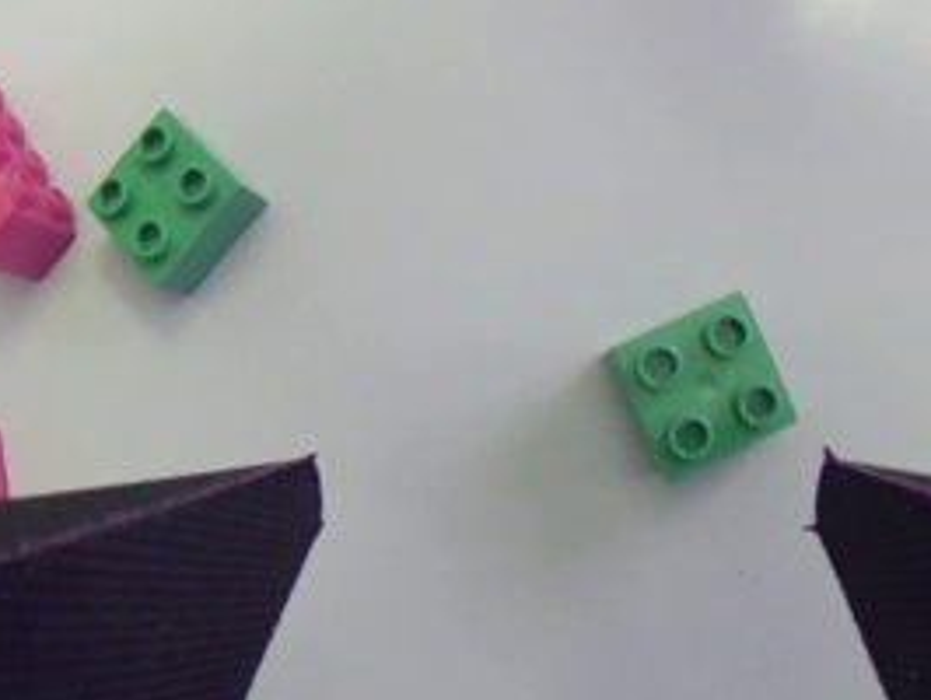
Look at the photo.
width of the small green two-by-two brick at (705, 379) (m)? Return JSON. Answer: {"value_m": 0.03}
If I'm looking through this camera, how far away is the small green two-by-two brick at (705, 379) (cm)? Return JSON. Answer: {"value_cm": 16}
